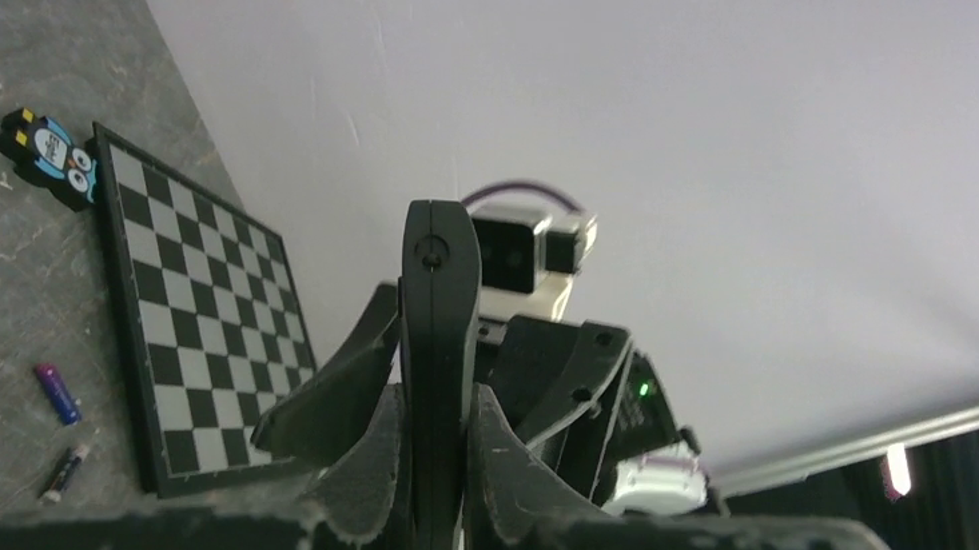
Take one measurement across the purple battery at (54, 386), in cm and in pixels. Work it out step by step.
Real size ≈ 4.4 cm
Edges: (41, 363), (75, 423)
Size in the image = √((75 - 41)² + (423 - 363)²) = 69 px
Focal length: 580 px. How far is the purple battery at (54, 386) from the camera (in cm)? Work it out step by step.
Distance from the camera = focal length · real size / size in the image = 580 · 4.4 / 69 = 37.0 cm
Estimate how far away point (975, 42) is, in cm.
66.9
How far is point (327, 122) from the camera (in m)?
0.742
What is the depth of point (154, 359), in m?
0.451
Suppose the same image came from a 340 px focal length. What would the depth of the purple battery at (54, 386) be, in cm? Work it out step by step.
Distance from the camera = focal length · real size / size in the image = 340 · 4.4 / 69 = 21.7 cm
